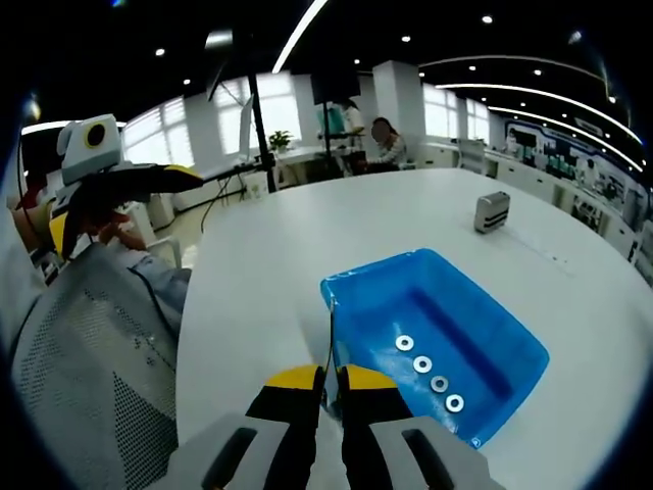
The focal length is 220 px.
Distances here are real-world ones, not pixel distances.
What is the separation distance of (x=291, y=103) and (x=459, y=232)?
14.471 ft

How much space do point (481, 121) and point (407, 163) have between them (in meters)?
5.435

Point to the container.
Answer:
[490, 337]

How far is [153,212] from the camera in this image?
2.879m

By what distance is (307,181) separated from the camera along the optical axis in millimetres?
2648

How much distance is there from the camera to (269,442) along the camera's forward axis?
44 mm

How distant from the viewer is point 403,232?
349 mm

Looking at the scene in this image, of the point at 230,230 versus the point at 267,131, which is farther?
the point at 267,131

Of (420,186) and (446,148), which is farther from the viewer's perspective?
(446,148)

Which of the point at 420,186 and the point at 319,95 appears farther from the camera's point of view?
the point at 319,95

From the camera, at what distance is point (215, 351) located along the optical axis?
0.596 feet

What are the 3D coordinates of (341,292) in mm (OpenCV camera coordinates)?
(11, 27, 188)

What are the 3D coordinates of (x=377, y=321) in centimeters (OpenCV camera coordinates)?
(4.5, 5.6, 19.7)

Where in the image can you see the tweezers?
(330,342)

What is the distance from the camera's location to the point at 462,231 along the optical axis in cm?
34.0

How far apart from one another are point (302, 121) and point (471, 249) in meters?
4.423

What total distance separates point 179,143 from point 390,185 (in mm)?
4246

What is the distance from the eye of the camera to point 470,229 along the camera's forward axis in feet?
1.125

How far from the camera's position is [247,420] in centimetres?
5.0
